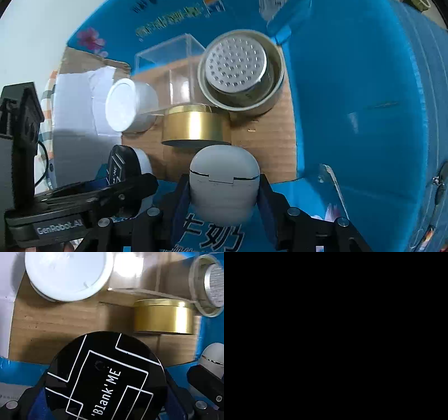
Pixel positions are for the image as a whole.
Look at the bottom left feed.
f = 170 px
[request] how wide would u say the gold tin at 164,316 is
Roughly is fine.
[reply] 3 centimetres
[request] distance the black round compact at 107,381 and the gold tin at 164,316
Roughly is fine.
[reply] 7 centimetres
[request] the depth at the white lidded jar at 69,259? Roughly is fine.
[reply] 9 centimetres
